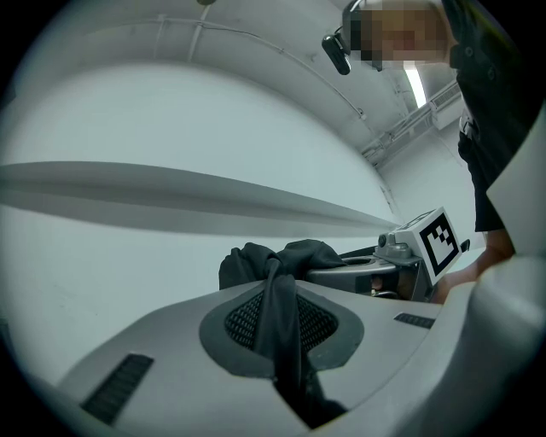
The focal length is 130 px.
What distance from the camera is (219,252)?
0.435 m

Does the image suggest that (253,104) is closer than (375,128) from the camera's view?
Yes

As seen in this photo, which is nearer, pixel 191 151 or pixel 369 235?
pixel 191 151

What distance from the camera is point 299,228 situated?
2.228 ft

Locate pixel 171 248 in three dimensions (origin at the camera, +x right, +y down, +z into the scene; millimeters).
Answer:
(-333, 101, 353)

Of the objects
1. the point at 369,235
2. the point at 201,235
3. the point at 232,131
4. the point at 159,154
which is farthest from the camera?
the point at 369,235

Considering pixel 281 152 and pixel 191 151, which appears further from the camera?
pixel 281 152

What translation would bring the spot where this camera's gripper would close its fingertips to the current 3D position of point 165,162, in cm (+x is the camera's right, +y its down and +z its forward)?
(-32.5, -21.6, 18.5)

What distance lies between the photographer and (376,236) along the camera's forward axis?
51.98 inches

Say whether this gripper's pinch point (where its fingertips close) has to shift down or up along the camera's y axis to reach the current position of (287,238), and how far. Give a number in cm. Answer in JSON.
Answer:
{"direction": "down", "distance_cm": 4.6}

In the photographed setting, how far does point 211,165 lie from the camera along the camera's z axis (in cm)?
37.4

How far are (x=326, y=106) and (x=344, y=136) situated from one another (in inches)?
28.40

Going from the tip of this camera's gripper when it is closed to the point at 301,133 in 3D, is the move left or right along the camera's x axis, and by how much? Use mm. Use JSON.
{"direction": "right", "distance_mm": 207}

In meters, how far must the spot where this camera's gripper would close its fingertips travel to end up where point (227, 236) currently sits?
0.405

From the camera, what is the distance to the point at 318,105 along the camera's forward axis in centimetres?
141.0

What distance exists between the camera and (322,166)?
2.634 ft

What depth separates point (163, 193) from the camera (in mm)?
388

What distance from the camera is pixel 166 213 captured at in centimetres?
37.9

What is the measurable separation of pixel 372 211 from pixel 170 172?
1455 mm

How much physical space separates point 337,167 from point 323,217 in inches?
18.28

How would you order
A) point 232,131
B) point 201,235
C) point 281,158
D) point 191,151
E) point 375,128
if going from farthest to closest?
point 375,128 → point 281,158 → point 232,131 → point 201,235 → point 191,151

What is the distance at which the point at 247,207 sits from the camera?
56.1 cm

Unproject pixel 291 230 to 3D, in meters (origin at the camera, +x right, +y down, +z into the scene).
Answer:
(0.091, 0.061, 0.648)

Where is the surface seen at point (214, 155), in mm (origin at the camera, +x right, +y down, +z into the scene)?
(-201, -214, 394)

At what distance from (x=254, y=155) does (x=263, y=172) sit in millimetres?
91

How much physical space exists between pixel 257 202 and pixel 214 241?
0.791 ft

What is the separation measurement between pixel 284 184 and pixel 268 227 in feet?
0.667
